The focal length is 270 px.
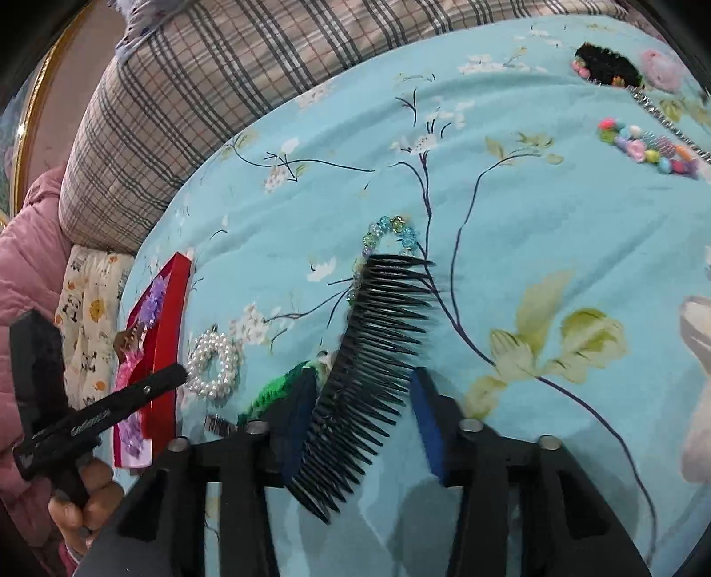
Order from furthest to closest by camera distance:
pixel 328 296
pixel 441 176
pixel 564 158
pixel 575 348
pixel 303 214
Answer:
pixel 303 214
pixel 328 296
pixel 441 176
pixel 564 158
pixel 575 348

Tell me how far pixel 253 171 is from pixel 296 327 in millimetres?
236

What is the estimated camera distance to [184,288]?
1.033ft

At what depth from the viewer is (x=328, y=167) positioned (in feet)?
0.78

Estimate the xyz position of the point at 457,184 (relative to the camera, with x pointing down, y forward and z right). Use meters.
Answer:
(-0.071, 0.144, 0.057)

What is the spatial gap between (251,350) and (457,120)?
0.24 meters

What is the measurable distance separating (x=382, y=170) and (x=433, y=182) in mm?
55

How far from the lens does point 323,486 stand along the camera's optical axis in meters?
0.11

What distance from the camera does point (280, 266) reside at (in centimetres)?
22.8

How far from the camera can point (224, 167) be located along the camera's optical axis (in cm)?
33.2

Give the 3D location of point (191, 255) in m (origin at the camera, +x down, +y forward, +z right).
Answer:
(-0.070, 0.337, -0.245)

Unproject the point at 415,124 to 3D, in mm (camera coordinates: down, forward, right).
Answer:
(-146, 185, 44)

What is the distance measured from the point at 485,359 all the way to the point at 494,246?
0.174ft

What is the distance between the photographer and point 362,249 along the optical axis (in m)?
0.18

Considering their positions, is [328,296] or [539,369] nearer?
[539,369]

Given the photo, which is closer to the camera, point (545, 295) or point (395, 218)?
point (545, 295)

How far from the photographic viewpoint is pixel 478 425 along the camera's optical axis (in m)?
0.08

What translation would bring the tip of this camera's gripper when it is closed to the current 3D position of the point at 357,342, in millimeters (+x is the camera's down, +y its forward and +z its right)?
(-18, 3, -3)

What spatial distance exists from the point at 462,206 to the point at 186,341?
29.0 centimetres

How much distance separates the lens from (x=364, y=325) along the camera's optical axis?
13.5cm

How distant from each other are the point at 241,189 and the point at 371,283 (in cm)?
26.3

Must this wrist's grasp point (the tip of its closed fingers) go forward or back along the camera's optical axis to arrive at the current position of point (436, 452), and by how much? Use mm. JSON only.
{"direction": "back", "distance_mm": 55}

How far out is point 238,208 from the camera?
0.977ft

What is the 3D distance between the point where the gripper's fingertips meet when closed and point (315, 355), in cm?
4.8

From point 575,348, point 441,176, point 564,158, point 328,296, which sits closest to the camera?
point 575,348

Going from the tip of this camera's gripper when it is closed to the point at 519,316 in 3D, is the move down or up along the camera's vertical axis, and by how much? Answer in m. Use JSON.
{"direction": "up", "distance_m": 0.032}

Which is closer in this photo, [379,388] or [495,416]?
[495,416]
